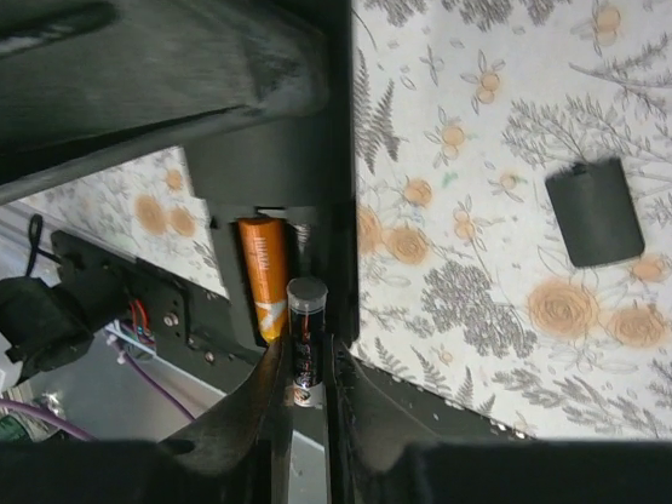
Q1. What is the true length of the small black cover at (590, 194), not its size in pixels (centimeters)? Digits only.
A1. 5.7

Q2. Compute the depth of the small black cover at (590, 194) in camera coordinates. [centimeters] Digits only.
A2. 28.4

